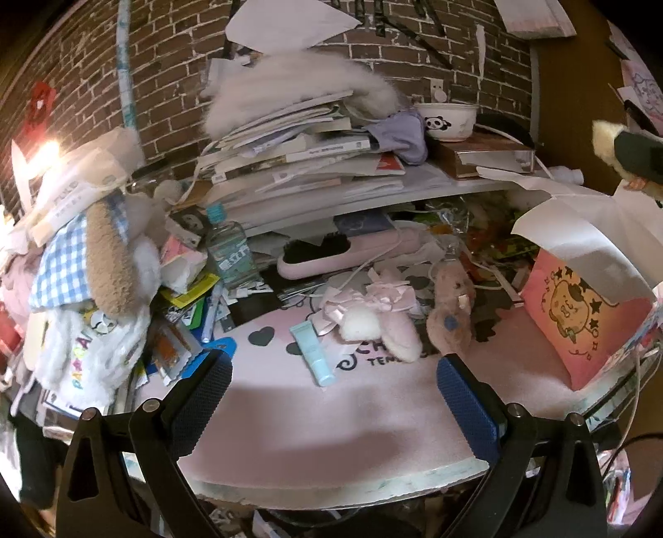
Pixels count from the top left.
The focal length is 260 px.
If you stretched a string from pixel <272, 303> straight to pixel <469, 142>, how long would it be?
[A] 190 mm
[B] 387 mm
[C] 271 mm
[D] 553 mm
[B] 387 mm
How far off is pixel <272, 303> from whoever took this picture?
[A] 296 mm
[B] 920 mm
[C] 522 mm
[D] 1621 mm
[A] 296 mm
Is it pixel <352, 166> or pixel <190, 300> that's farther from the camera?
[A] pixel <352, 166>
[B] pixel <190, 300>
[A] pixel <352, 166>
what is the distance from camera to pixel <336, 400> minus the distance to pixel <285, 474>
[A] 22 mm
[B] 48 mm
[B] 48 mm
Checking: how far is pixel <158, 376> from my camera right now?
[A] 115 mm
[B] 219 mm
[C] 32 mm
[D] 61 mm
[B] 219 mm
Could you estimate how far pixel <469, 142> is from the camera?
[A] 322 mm
[B] 174 mm
[C] 94 mm
[A] 322 mm
